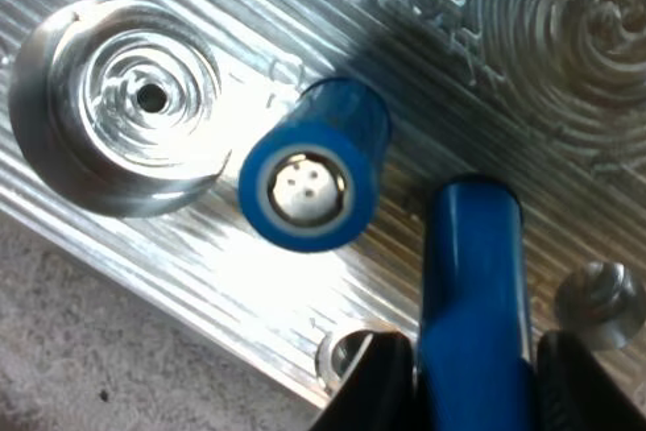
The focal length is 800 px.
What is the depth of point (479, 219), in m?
0.134
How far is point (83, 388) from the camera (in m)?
0.226
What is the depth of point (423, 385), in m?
0.108
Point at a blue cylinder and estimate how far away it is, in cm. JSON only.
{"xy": [311, 174], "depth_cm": 10.5}
